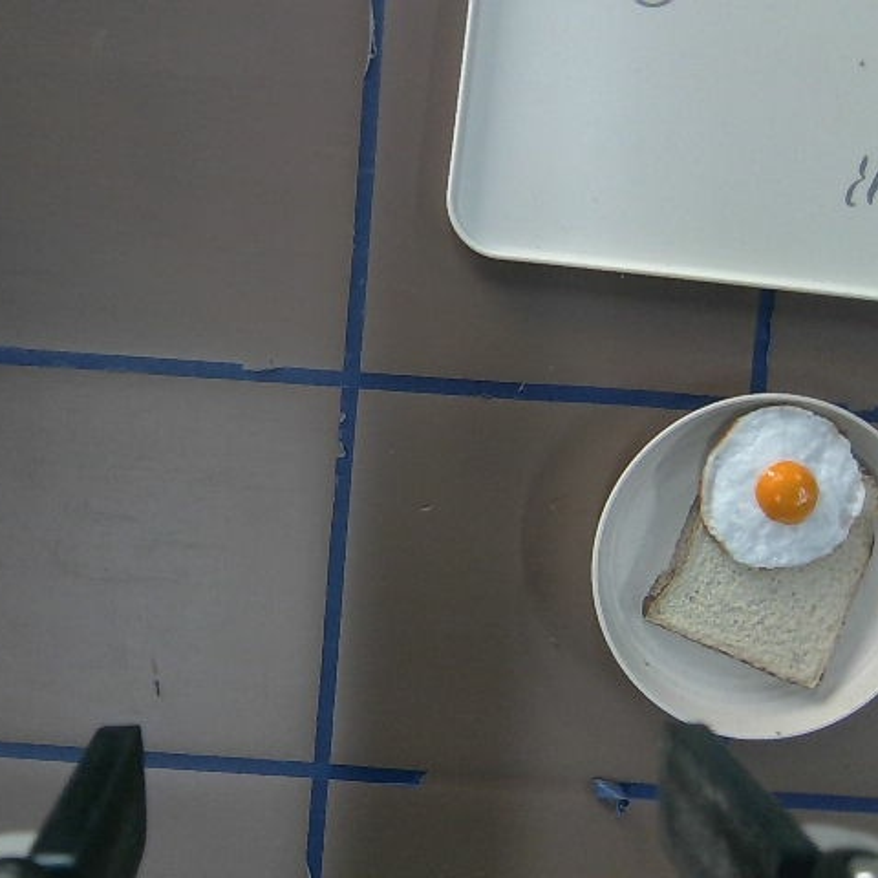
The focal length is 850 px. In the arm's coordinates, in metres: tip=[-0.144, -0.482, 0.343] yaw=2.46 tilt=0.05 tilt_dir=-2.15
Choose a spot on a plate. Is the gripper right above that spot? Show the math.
Plate: pixel (692, 681)
Going straight down, the gripper lands at: (353, 505)
Offset right in the picture: about 0.200 m
Offset up in the picture: about -0.105 m
Picture right, in the arm's axes = (cos(yaw), sin(yaw)) = (cos(2.46), sin(2.46)) = (-0.777, 0.630)
Picture up, in the arm's axes = (-sin(yaw), cos(yaw)) = (-0.630, -0.777)
Move = offset right * picture right + offset up * picture up = 0.200 * (-0.777, 0.630) + (-0.105) * (-0.630, -0.777) = (-0.089, 0.208) m
Goal = tip + move = (-0.144, -0.482) + (-0.089, 0.208) = (-0.233, -0.274) m
Length of the move = sqrt((-0.089)^2 + 0.208^2) = 0.226 m
Lined up (within 0.02 m)? 0.226 >= 0.02, so no
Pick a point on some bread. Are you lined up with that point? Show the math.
Bread: pixel (776, 621)
Going straight down, the gripper lands at: (353, 505)
Offset right in the picture: about 0.244 m
Offset up in the picture: about -0.066 m
Picture right, in the arm's axes = (cos(yaw), sin(yaw)) = (cos(2.46), sin(2.46)) = (-0.777, 0.630)
Picture up, in the arm's axes = (-sin(yaw), cos(yaw)) = (-0.630, -0.777)
Move = offset right * picture right + offset up * picture up = 0.244 * (-0.777, 0.630) + (-0.066) * (-0.630, -0.777) = (-0.148, 0.205) m
Goal = tip + move = (-0.144, -0.482) + (-0.148, 0.205) = (-0.292, -0.277) m
Length of the move = sqrt((-0.148)^2 + 0.205^2) = 0.253 m
Lined up (within 0.02 m)? 0.253 >= 0.02, so no
